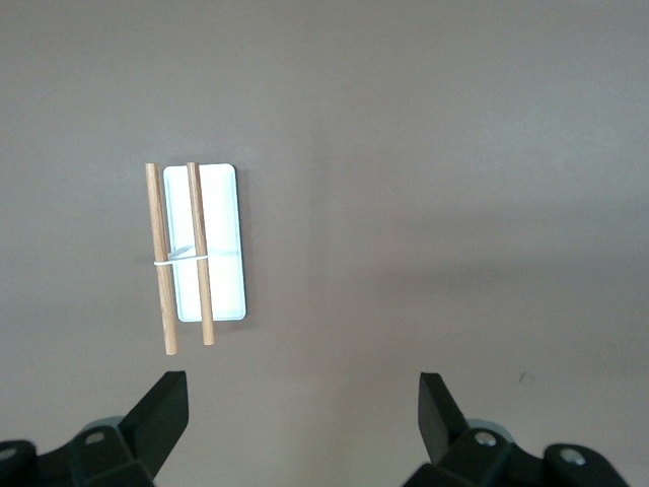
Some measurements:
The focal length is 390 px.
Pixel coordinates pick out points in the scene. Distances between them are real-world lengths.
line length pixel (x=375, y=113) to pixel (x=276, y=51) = 0.171m
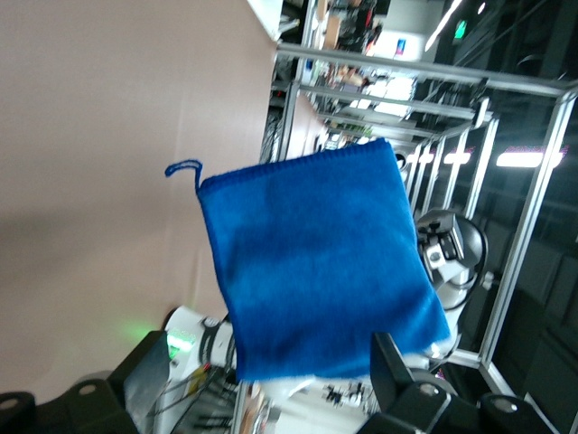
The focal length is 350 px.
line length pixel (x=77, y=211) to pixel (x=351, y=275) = 0.515m
